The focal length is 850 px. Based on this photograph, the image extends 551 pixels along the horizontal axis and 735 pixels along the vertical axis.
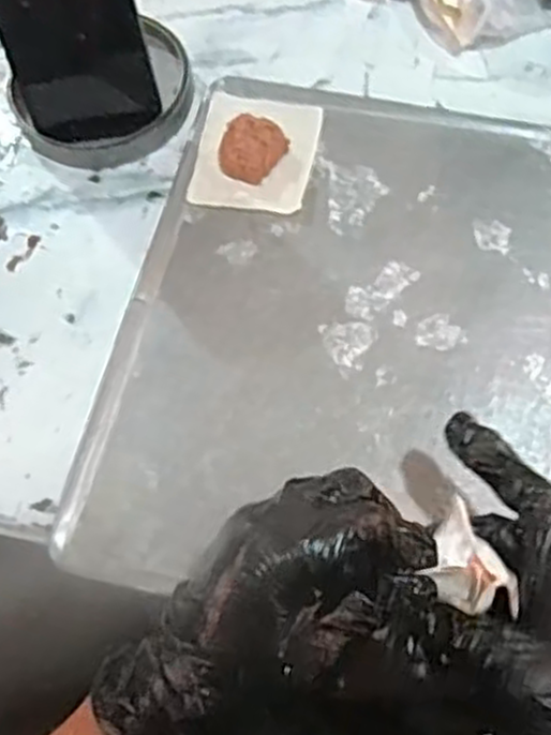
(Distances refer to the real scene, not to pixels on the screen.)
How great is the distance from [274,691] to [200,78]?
42.2cm

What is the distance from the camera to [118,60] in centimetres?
53.3

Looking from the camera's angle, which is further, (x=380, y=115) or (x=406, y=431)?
(x=380, y=115)

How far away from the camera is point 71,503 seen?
0.464 m

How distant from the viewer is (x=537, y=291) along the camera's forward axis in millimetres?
484

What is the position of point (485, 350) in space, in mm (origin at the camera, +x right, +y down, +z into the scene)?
(119, -9, 474)

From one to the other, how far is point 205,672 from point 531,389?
250mm

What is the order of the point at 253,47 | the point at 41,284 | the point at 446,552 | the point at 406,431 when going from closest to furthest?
the point at 446,552 → the point at 406,431 → the point at 41,284 → the point at 253,47

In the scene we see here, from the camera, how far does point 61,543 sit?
45.6 cm

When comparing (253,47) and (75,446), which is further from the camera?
(253,47)

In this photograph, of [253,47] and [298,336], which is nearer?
[298,336]

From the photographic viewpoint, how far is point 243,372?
488 millimetres

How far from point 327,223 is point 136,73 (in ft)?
0.499

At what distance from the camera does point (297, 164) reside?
1.768 ft

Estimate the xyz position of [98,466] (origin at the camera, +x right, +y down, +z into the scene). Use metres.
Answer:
(-0.094, 0.053, 0.471)

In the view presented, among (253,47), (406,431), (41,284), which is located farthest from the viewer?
(253,47)

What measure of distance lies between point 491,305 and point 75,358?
241 millimetres

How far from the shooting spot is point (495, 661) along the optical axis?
30.9cm

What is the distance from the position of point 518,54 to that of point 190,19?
23.1 centimetres

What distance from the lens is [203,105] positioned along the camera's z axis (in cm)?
56.7

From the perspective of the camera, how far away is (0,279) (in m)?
0.534

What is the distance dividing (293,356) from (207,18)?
277mm

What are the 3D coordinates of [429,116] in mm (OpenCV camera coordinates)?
(101, -165, 549)
